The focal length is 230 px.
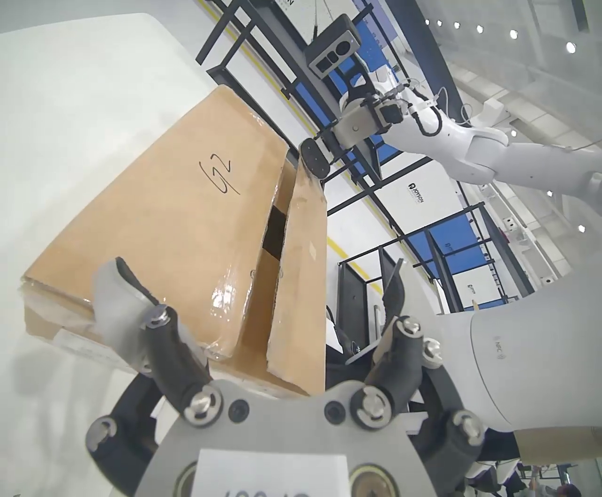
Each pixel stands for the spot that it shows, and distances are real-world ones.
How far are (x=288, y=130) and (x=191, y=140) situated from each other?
2.523 metres

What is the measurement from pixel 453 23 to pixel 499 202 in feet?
11.303

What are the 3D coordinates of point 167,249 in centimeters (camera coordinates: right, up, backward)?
(-7.9, 0.2, -14.6)

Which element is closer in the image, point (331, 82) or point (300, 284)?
point (300, 284)

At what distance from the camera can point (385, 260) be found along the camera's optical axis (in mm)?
1646

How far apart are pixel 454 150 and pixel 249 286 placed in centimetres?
47.7

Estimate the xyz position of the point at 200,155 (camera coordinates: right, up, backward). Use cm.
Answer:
(-8.0, 8.9, -20.4)

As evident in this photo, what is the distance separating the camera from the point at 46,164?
0.240 metres

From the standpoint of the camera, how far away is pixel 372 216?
10.271 feet

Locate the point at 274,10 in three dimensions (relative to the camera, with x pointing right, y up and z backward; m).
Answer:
(-0.049, 0.888, -0.767)

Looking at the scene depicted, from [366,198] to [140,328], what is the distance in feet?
11.665

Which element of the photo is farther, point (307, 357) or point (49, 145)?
point (49, 145)

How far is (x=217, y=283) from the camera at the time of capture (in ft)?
0.535

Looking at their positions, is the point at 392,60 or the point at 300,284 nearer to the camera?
the point at 300,284

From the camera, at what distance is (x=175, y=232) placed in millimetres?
155

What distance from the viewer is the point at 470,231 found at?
10.531 feet

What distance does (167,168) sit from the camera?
0.172 m

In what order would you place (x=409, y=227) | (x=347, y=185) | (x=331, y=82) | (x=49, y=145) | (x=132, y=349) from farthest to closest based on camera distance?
(x=409, y=227) > (x=347, y=185) > (x=331, y=82) > (x=49, y=145) > (x=132, y=349)

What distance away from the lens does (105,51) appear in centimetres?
34.9

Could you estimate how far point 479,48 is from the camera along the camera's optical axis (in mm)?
3753

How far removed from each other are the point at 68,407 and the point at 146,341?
227 millimetres

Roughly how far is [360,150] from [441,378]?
0.928 metres

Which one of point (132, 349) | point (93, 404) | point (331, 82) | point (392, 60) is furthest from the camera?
point (392, 60)
